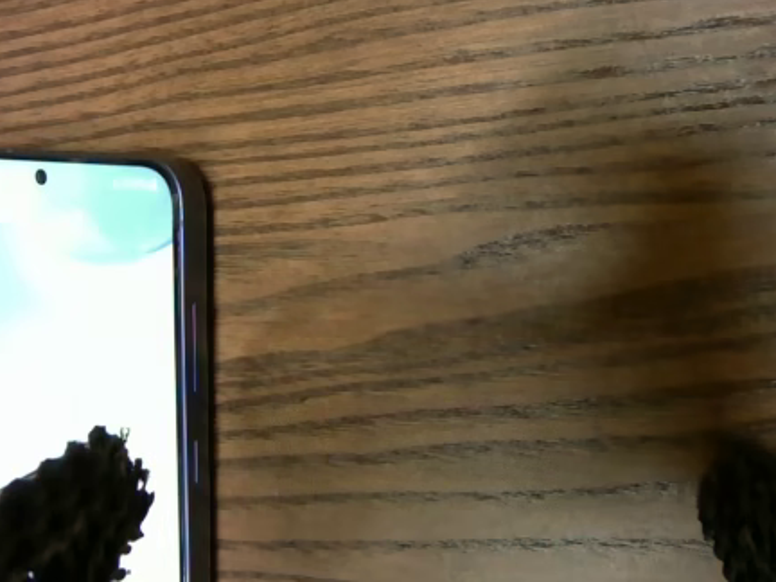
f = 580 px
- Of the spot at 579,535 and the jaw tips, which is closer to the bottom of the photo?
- The spot at 579,535 is closer to the bottom edge than the jaw tips.
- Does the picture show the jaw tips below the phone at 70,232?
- Yes.
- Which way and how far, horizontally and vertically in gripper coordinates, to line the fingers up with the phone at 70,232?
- Go 7.9 cm left and 2.4 cm up.
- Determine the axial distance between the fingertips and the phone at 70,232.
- 4.3 cm from the fingertips.
